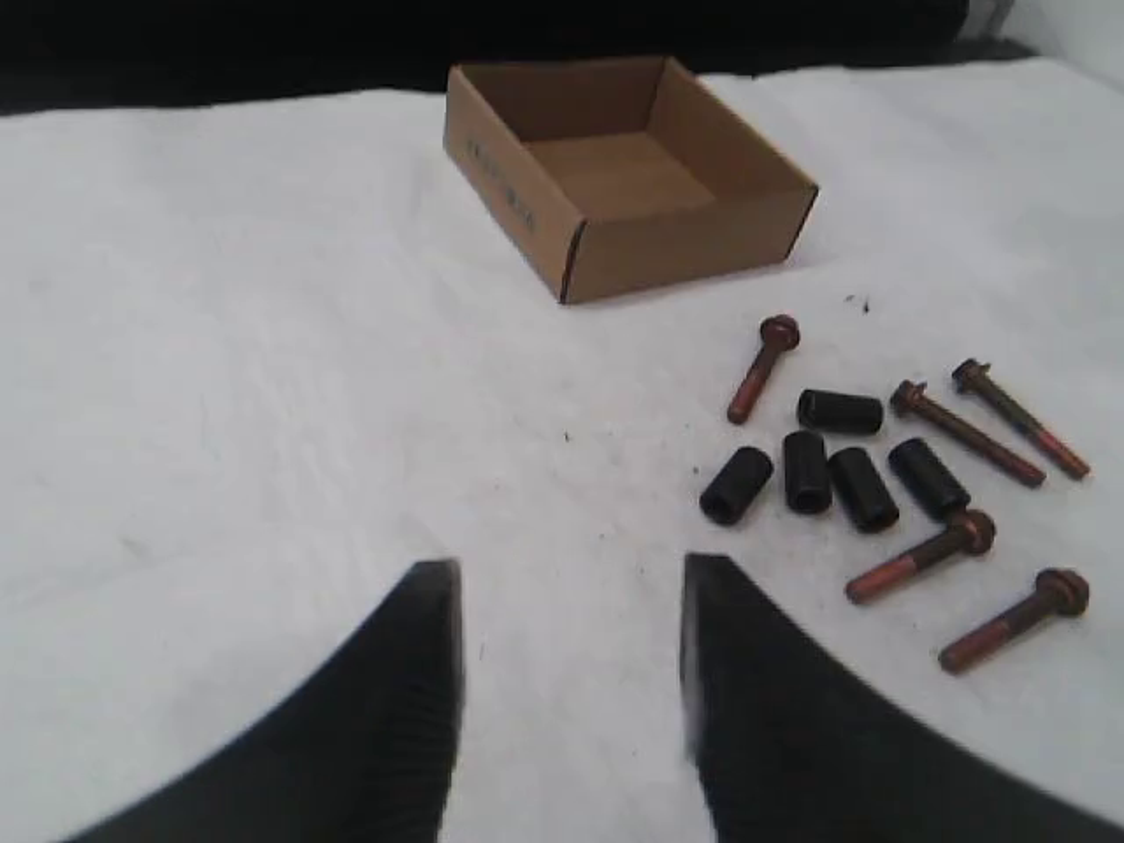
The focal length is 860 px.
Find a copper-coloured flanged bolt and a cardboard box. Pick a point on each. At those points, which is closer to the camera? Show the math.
Copper-coloured flanged bolt: pixel (1059, 589), depth ≈ 32.6 cm
Cardboard box: pixel (610, 165), depth ≈ 50.2 cm
Comparison: 32.6 < 50.2
Answer: copper-coloured flanged bolt
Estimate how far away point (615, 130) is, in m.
0.535
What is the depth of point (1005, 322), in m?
0.462
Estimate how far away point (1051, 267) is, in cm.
51.1
